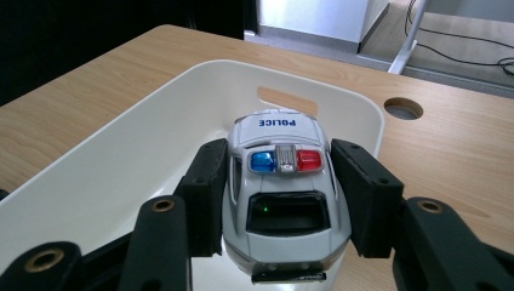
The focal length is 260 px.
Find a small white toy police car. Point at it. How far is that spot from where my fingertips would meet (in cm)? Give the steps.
Where the fingertips would meet: at (277, 160), depth: about 11.2 cm
Small white toy police car: at (287, 228), depth: about 8.0 cm
Ahead = object depth - fingertip depth = 8.0 - 11.2 = -3.2 cm
Right of the fingertips: about 0.1 cm
Down from the fingertips: about 1.9 cm
Straight-line distance = sqrt(ahead^2 + right^2 + down^2) = sqrt((-3.2)^2 + 0.1^2 + 1.9^2) = 3.7 cm
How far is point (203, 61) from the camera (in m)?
0.484
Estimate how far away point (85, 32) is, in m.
1.097
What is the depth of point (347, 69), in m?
0.436
